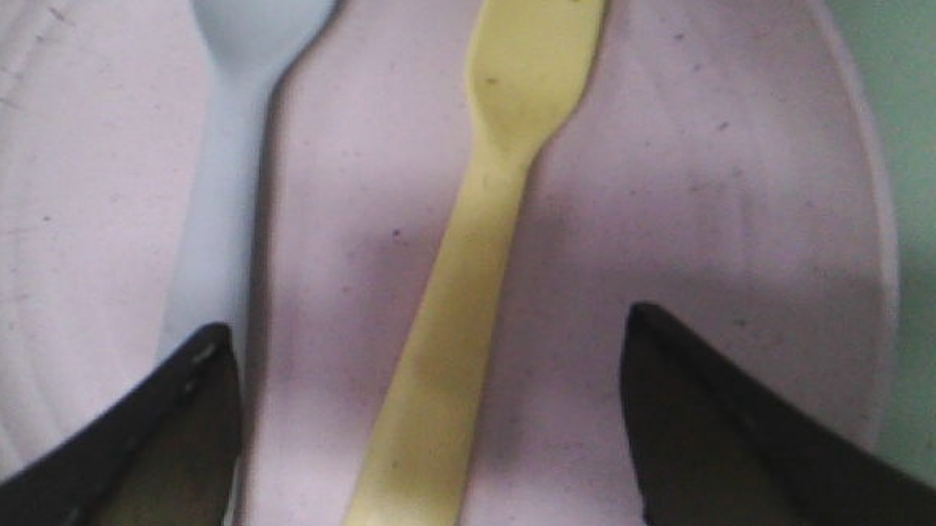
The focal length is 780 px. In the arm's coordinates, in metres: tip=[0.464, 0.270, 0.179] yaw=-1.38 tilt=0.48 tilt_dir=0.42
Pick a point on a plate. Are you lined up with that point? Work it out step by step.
Plate: at (711, 185)
Going straight down, the gripper lands at: (464, 340)
Error right in the image ~ 0.052 m
Error up in the image ~ 0.031 m
Image right, in the arm's axes = (cos(yaw), sin(yaw)) = (cos(-1.38), sin(-1.38)) = (0.190, -0.982)
Image up, in the arm's axes = (-sin(yaw), cos(yaw)) = (0.982, 0.190)
Move = error right * image right + error up * image up = 0.052 * (0.190, -0.982) + 0.031 * (0.982, 0.190) = (0.040, -0.045) m
New position = tip + move = (0.464, 0.270) + (0.040, -0.045) = (0.504, 0.225) m
Distance to move = sqrt(0.040**2 + (-0.045)**2) = 0.060 m
Lined up (within 0.02 m)? 0.060 >= 0.02, so no
